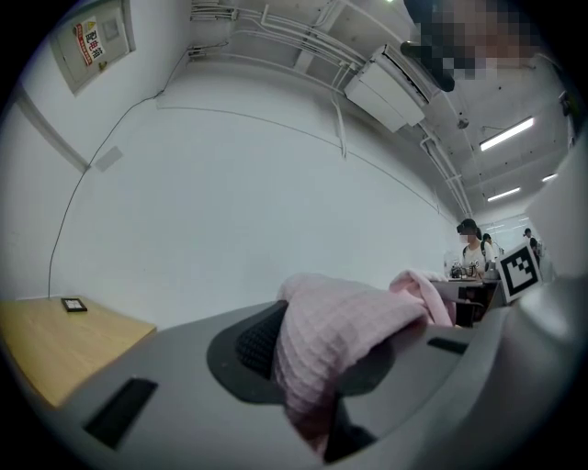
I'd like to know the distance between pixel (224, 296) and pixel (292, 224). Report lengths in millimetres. About 509 millimetres
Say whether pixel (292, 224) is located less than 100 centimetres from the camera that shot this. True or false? True
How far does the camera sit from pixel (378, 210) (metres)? About 1.039 metres
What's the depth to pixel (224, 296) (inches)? About 23.1 inches
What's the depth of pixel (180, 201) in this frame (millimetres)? About 571 millimetres
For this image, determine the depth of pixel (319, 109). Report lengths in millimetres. About 1030 millimetres
